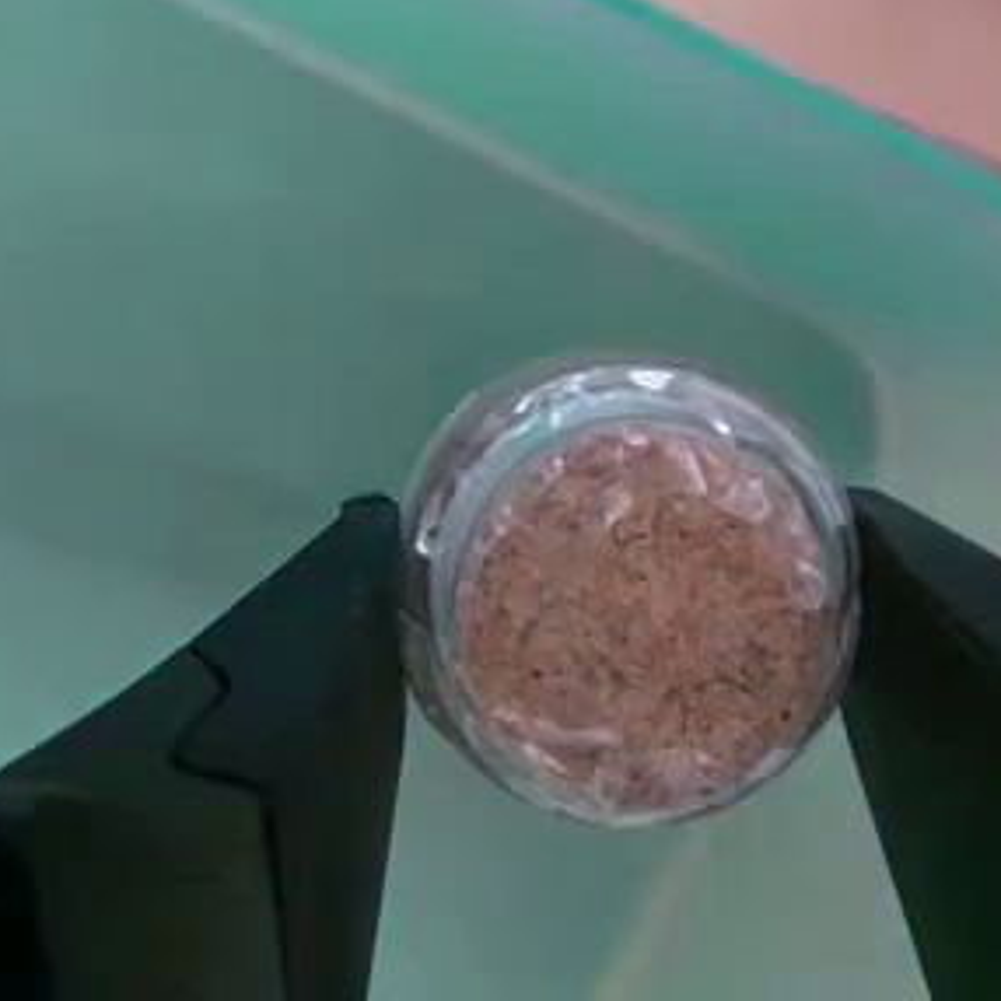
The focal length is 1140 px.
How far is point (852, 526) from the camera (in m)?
0.10
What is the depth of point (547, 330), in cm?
14.9
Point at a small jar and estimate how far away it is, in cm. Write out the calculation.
Location: (628, 596)
Edge pixels: (630, 362), (630, 824)
Size in the image = 824 - 362 = 462 px
True size ≈ 3.6 cm
Depth = focal length * true size / size in the image = 1140 * 3.6 / 462 = 8.9 cm
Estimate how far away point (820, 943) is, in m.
0.15
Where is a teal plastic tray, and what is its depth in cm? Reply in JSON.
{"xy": [29, 148], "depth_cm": 14.4}
